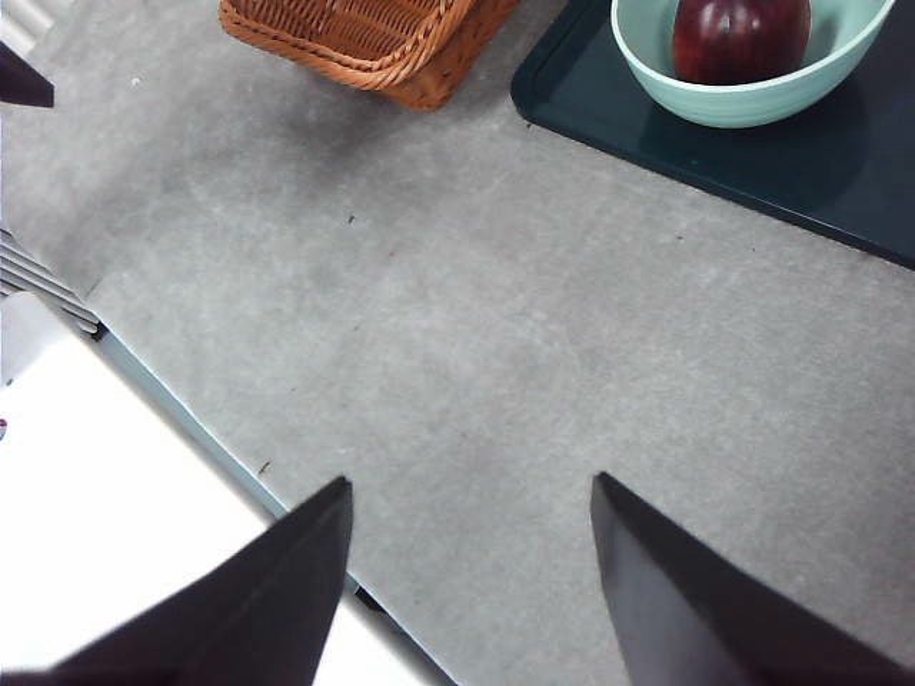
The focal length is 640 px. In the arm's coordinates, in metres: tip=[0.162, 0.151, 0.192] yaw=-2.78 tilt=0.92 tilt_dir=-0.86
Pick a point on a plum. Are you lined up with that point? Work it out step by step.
Plum: at (742, 36)
Spot straight below the gripper: (636, 592)
Offset right in the image ≈ 0.080 m
Offset up in the image ≈ 0.225 m
Image right, in the arm's axes = (cos(yaw), sin(yaw)) = (cos(-2.78), sin(-2.78)) = (-0.935, -0.354)
Image up, in the arm's axes = (-sin(yaw), cos(yaw)) = (0.354, -0.935)
Move = offset right × image right + offset up × image up = 0.080 × (-0.935, -0.354) + 0.225 × (0.354, -0.935) = (0.005, -0.239) m
New position = tip + move = (0.162, 0.151) + (0.005, -0.239) = (0.167, -0.088) m
Distance to move = √(0.005² + (-0.239)²) = 0.239 m
Lined up (within 0.02 m)? 0.239 ≥ 0.02, so no
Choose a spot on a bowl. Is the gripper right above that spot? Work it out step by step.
Bowl: at (801, 87)
Spot straight below the gripper: (636, 592)
Offset right in the image ≈ 0.097 m
Offset up in the image ≈ 0.192 m
Image right, in the arm's axes = (cos(yaw), sin(yaw)) = (cos(-2.78), sin(-2.78)) = (-0.935, -0.354)
Image up, in the arm's axes = (-sin(yaw), cos(yaw)) = (0.354, -0.935)
Move = offset right × image right + offset up × image up = 0.097 × (-0.935, -0.354) + 0.192 × (0.354, -0.935) = (-0.023, -0.214) m
New position = tip + move = (0.162, 0.151) + (-0.023, -0.214) = (0.139, -0.063) m
Distance to move = √((-0.023)² + (-0.214)²) = 0.215 m
Lined up (within 0.02 m)? 0.215 ≥ 0.02, so no
